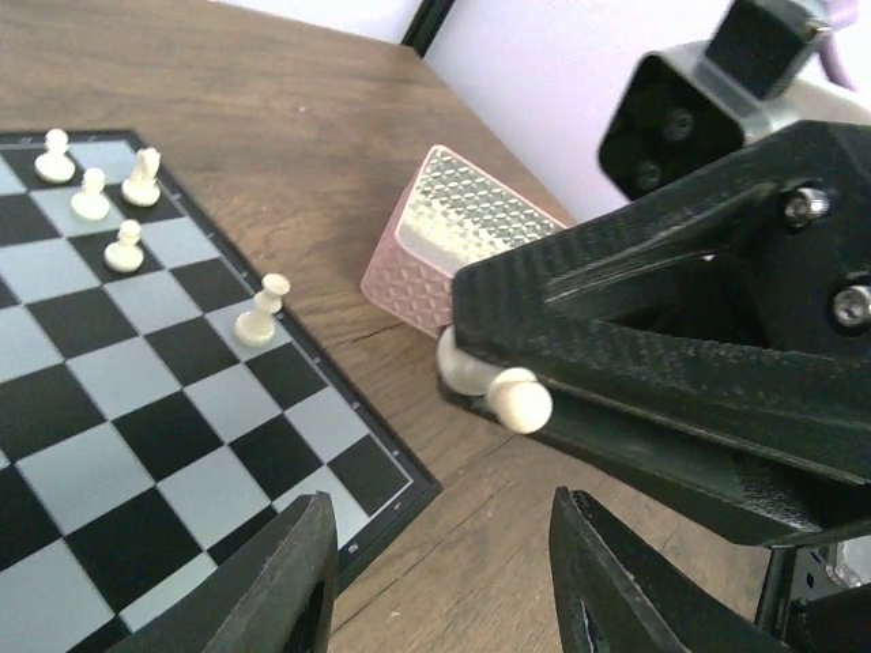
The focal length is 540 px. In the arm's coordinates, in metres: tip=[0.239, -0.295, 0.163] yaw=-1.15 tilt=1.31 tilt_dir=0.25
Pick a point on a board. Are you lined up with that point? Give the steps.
Board: pixel (158, 438)
Going straight down, the gripper lands at: (444, 525)
Error right in the image ≈ -0.052 m
Error up in the image ≈ 0.081 m
Image right, in the arm's axes = (cos(yaw), sin(yaw)) = (cos(-1.15), sin(-1.15)) = (0.408, -0.913)
Image up, in the arm's axes = (-sin(yaw), cos(yaw)) = (0.913, 0.408)
Move = error right · image right + error up · image up = -0.052 · (0.408, -0.913) + 0.081 · (0.913, 0.408) = (0.053, 0.081) m
Target = tip + move = (0.239, -0.295) + (0.053, 0.081) = (0.292, -0.214) m
Distance to move = √(0.053² + 0.081²) = 0.097 m
Lined up (within 0.02 m)? 0.097 ≥ 0.02, so no
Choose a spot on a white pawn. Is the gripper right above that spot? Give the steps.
White pawn: pixel (255, 325)
Going straight down, the gripper lands at: (444, 525)
Error right in the image ≈ -0.033 m
Error up in the image ≈ 0.146 m
Image right, in the arm's axes = (cos(yaw), sin(yaw)) = (cos(-1.15), sin(-1.15)) = (0.408, -0.913)
Image up, in the arm's axes = (-sin(yaw), cos(yaw)) = (0.913, 0.408)
Move = error right · image right + error up · image up = -0.033 · (0.408, -0.913) + 0.146 · (0.913, 0.408) = (0.120, 0.090) m
Target = tip + move = (0.239, -0.295) + (0.120, 0.090) = (0.359, -0.205) m
Distance to move = √(0.120² + 0.090²) = 0.150 m
Lined up (within 0.02 m)? 0.150 ≥ 0.02, so no
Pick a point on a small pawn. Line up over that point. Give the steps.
Small pawn: pixel (123, 255)
Going straight down, the gripper lands at: (444, 525)
Error right in the image ≈ -0.100 m
Error up in the image ≈ 0.163 m
Image right, in the arm's axes = (cos(yaw), sin(yaw)) = (cos(-1.15), sin(-1.15)) = (0.408, -0.913)
Image up, in the arm's axes = (-sin(yaw), cos(yaw)) = (0.913, 0.408)
Move = error right · image right + error up · image up = -0.100 · (0.408, -0.913) + 0.163 · (0.913, 0.408) = (0.108, 0.158) m
Target = tip + move = (0.239, -0.295) + (0.108, 0.158) = (0.347, -0.137) m
Distance to move = √(0.108² + 0.158²) = 0.191 m
Lined up to begin with (within 0.02 m)? 0.191 ≥ 0.02, so no
